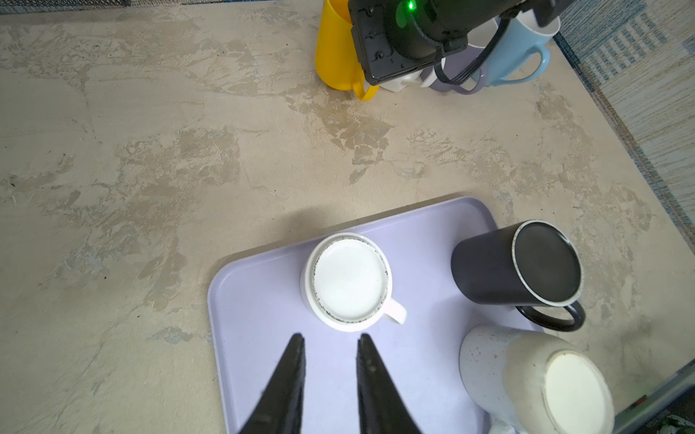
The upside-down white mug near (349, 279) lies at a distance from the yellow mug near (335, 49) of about 254 millimeters.
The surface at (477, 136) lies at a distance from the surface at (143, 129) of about 493 millimeters.
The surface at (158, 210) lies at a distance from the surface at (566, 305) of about 439 millimeters.
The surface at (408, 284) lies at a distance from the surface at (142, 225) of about 324 millimeters.
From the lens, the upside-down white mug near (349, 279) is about 218 millimeters away.
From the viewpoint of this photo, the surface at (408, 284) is 308 millimeters away.
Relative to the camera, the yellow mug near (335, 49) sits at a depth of 297 millimeters.
